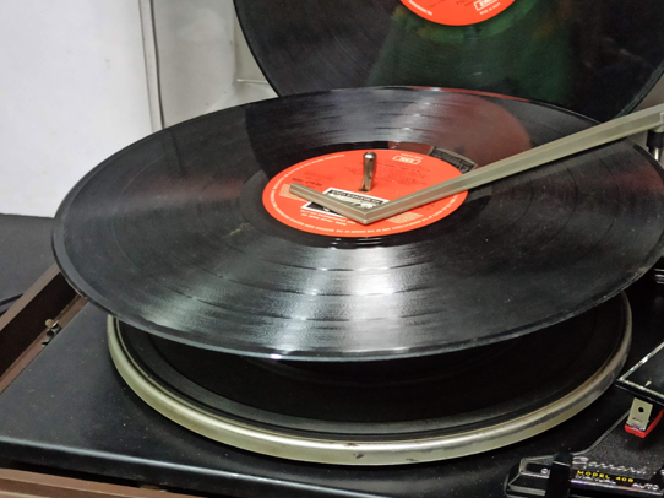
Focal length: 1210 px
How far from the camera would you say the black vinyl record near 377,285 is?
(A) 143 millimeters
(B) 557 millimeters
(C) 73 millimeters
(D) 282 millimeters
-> B
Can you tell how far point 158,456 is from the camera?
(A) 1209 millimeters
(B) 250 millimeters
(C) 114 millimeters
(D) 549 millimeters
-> D
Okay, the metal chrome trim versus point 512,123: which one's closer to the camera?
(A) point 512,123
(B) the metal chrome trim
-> B
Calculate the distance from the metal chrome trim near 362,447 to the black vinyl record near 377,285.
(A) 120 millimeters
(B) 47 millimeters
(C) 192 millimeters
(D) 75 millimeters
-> D
